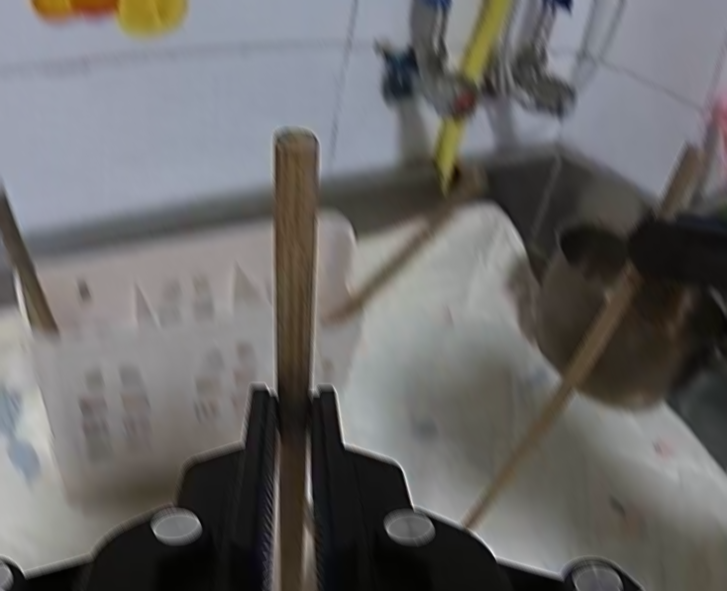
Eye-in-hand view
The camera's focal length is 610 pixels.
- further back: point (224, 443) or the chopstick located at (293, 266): point (224, 443)
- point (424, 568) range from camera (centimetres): 7
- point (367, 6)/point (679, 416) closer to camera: point (367, 6)
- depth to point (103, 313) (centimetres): 32
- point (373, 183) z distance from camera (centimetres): 50
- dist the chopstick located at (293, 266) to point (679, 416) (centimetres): 52
